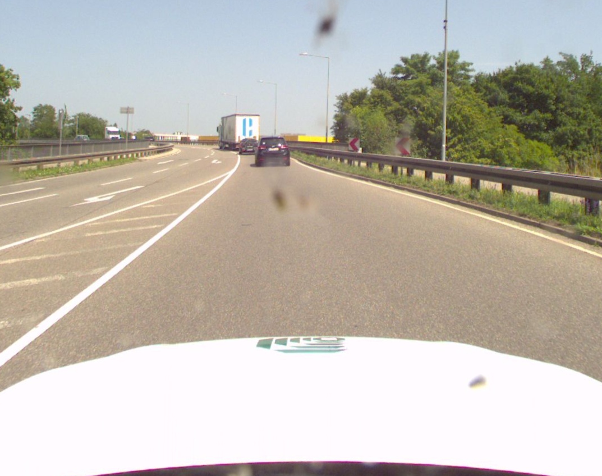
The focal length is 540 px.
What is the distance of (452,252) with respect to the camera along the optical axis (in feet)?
23.6

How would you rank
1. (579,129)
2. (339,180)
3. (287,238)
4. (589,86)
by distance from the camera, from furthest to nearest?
(589,86) → (579,129) → (339,180) → (287,238)

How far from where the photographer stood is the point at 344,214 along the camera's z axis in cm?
1063

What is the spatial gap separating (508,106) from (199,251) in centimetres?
3841

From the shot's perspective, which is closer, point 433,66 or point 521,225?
point 521,225

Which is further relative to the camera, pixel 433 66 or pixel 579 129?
pixel 433 66

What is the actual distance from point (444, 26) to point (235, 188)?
38.1 ft

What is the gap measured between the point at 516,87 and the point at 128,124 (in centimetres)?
2815

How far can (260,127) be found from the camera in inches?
2218

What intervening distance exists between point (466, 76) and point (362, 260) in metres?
43.3

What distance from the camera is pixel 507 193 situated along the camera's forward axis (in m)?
10.9

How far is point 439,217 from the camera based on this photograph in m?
10.2

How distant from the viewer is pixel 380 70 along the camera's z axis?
142ft

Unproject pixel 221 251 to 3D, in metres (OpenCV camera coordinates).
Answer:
(-1.06, 0.14, 7.40)

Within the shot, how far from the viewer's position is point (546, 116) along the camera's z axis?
38474 millimetres

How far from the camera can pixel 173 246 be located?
7.74m

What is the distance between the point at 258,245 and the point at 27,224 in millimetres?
4822

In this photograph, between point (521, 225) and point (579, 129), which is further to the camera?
point (579, 129)

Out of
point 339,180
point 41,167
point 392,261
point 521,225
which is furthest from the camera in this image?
point 41,167

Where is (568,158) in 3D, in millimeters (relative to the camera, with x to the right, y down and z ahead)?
(18999, -5642, 38684)

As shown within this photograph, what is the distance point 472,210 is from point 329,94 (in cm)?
3742

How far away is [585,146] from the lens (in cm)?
3839

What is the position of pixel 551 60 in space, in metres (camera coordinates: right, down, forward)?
(27.59, -19.14, 57.66)
